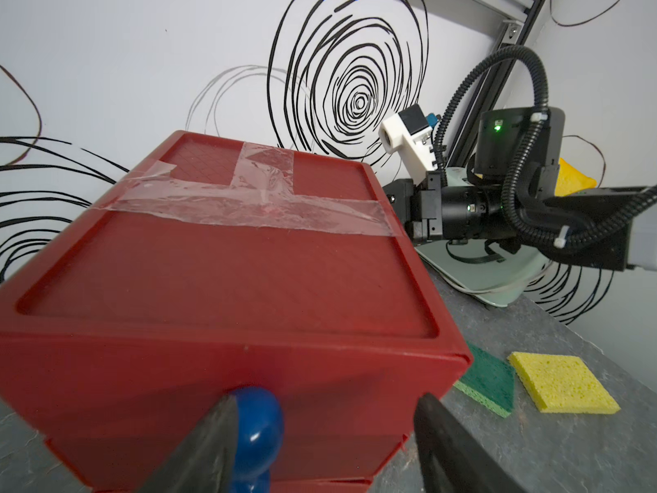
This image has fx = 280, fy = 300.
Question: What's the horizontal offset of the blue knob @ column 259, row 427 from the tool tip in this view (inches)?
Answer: 0.9 inches to the left

